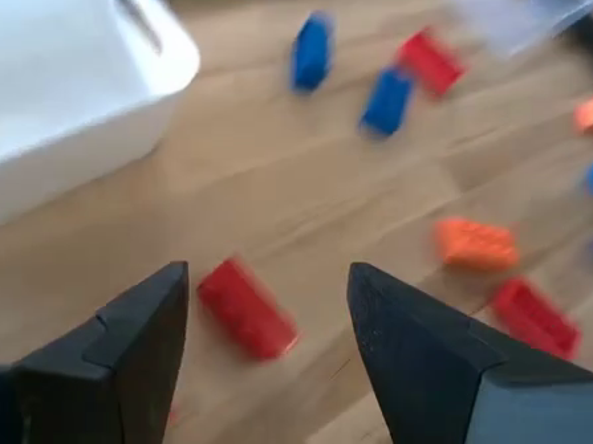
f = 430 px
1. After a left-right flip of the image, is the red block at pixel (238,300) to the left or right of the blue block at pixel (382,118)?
Right.
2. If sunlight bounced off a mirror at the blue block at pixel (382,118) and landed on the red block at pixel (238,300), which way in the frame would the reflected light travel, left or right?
Left.
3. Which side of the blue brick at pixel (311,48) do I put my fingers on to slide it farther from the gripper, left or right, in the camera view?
Left.
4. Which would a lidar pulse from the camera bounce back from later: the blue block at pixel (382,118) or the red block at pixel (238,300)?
The blue block.
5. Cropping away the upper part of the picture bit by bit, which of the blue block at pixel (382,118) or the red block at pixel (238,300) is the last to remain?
The red block.
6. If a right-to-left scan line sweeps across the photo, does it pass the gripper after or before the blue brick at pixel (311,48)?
After.
